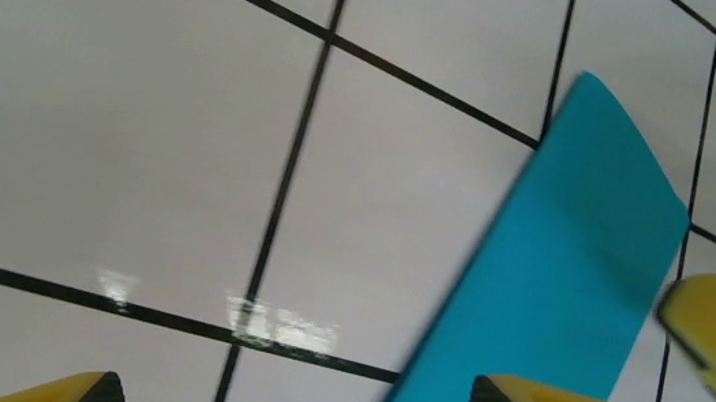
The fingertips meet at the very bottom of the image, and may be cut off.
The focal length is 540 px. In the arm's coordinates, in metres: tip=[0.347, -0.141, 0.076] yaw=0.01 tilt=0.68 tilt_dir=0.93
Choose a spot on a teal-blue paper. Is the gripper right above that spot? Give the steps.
Teal-blue paper: pixel (547, 307)
Spot straight below the gripper: (192, 335)
Offset right in the image ~ 0.142 m
Offset up in the image ~ 0.001 m
Image right, in the arm's axes = (cos(yaw), sin(yaw)) = (cos(0.01), sin(0.01)) = (1.000, 0.010)
Image up, in the arm's axes = (-sin(yaw), cos(yaw)) = (-0.010, 1.000)
Move = offset right * image right + offset up * image up = 0.142 * (1.000, 0.010) + 0.001 * (-0.010, 1.000) = (0.142, 0.002) m
New position = tip + move = (0.347, -0.141) + (0.142, 0.002) = (0.489, -0.139) m
Distance to move = sqrt(0.142**2 + 0.002**2) = 0.142 m
Lined up (within 0.02 m)? 0.142 >= 0.02, so no
